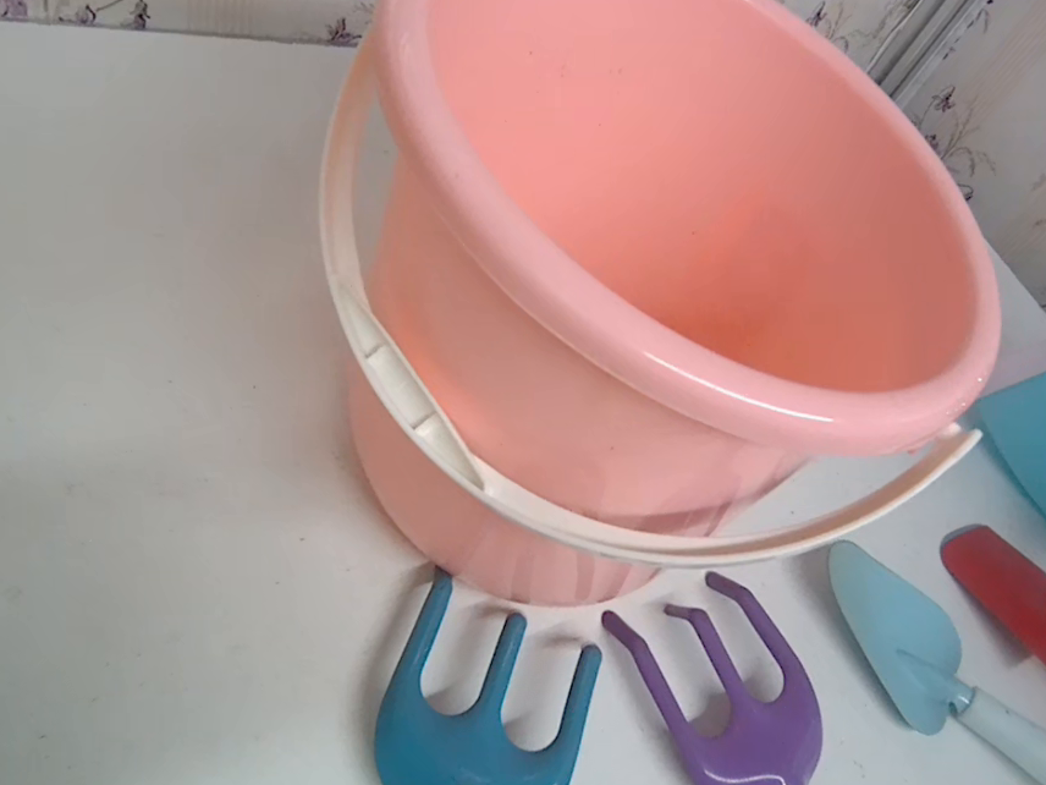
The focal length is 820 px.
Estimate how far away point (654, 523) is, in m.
0.267
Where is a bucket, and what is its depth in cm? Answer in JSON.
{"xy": [716, 300], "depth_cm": 38.4}
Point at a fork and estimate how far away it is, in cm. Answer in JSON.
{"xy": [749, 768], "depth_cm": 32.9}
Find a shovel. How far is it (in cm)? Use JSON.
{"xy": [904, 631], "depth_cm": 41.7}
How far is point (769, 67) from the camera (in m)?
0.330
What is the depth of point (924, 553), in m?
0.473
